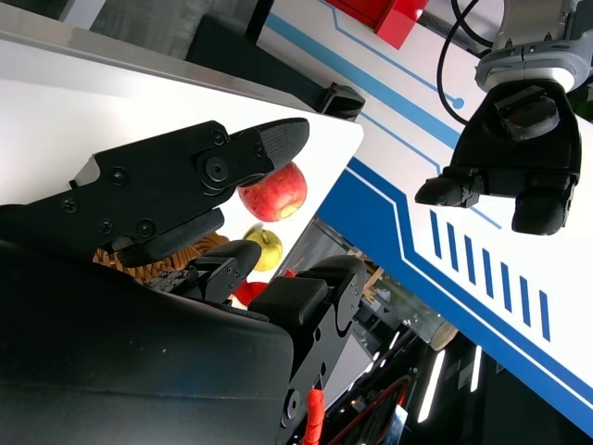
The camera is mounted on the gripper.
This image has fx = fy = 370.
> Find the depth of the spot at 491,286.
A: 1080 mm
B: 2149 mm
A
> Tell me how far into the scene the spot at 573,242 sits, measured from the camera.
A: 545 mm
B: 1681 mm
C: 958 mm
C
> please estimate depth for the spot at 334,25
A: 265 mm
B: 1201 mm
C: 564 mm
B
> which one is more distant the spot at 499,48 or the spot at 430,106
A: the spot at 430,106
B: the spot at 499,48
A
> How far is the spot at 442,258 away from the spot at 334,25?
A: 571 mm
B: 837 mm
B
> The spot at 388,351 — depth?
A: 2209 mm
B: 4785 mm
C: 10365 mm
B
